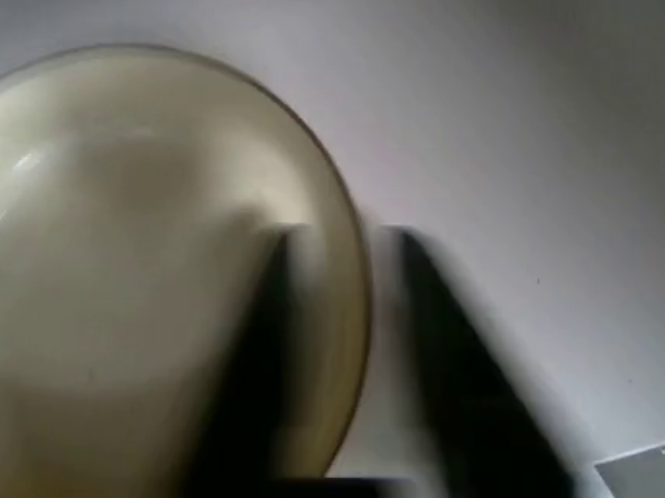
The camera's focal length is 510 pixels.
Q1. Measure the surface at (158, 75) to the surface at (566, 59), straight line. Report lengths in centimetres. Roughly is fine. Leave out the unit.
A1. 13

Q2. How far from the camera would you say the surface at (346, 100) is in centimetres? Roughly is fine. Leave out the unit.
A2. 17

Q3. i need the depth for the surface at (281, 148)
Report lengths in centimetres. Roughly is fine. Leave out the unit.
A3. 15

